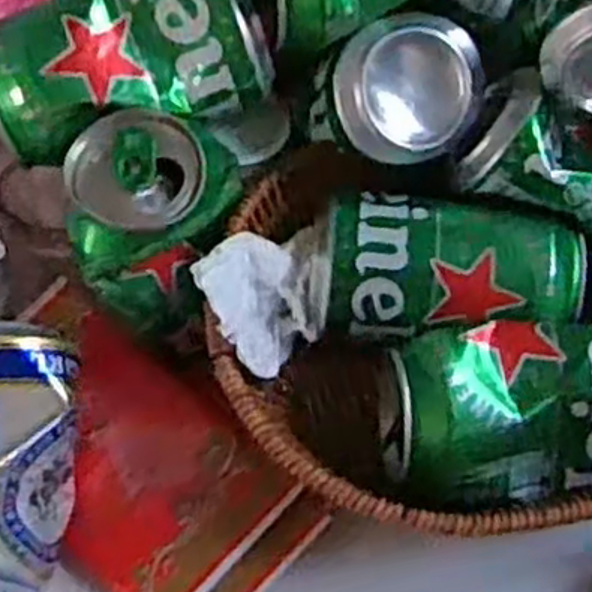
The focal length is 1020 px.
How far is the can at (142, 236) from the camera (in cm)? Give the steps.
Opposite edges: (154, 111), (154, 337)
True span ≈ 9.1 cm
Span in the image = 337 − 111 = 226 px
Distance from the camera = focal length × true span / span in the image = 1020 × 9.1 / 226 = 41.1 cm
